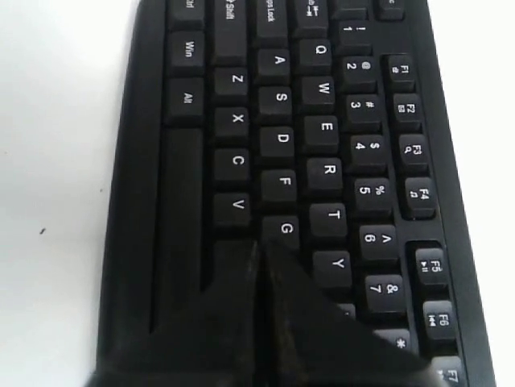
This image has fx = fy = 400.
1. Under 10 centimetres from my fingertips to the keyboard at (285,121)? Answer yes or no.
Yes
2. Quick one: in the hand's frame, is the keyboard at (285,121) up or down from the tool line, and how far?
Up 3.7 centimetres
